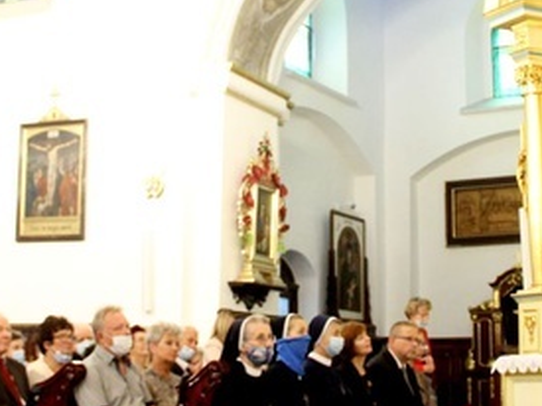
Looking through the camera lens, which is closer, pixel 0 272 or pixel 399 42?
pixel 0 272

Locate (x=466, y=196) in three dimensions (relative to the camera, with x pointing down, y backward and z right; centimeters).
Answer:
(-11, -1772, 289)

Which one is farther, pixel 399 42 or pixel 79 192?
pixel 399 42

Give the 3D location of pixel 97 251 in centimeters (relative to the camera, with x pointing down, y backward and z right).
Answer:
(50, -1281, -183)

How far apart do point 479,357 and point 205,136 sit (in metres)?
4.42

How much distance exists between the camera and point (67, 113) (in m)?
13.2

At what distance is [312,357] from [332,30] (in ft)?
40.0

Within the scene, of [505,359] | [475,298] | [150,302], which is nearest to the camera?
[505,359]

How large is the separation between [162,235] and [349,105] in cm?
590

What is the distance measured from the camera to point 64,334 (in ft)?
22.6

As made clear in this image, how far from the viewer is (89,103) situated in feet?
43.0

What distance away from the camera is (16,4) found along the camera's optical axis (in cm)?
1377

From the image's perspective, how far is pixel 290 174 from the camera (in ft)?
54.8

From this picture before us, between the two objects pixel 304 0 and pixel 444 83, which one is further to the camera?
pixel 444 83

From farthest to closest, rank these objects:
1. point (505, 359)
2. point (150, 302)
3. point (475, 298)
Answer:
point (475, 298) → point (150, 302) → point (505, 359)

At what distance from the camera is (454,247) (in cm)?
1767

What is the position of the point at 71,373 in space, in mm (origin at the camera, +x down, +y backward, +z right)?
(865, -6248, -1014)

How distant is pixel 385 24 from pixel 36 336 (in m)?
9.00

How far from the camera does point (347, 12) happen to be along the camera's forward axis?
58.6 feet

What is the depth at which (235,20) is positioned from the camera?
41.4ft

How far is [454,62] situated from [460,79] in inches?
12.8

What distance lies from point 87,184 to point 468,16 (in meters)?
7.73

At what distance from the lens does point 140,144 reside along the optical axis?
502 inches
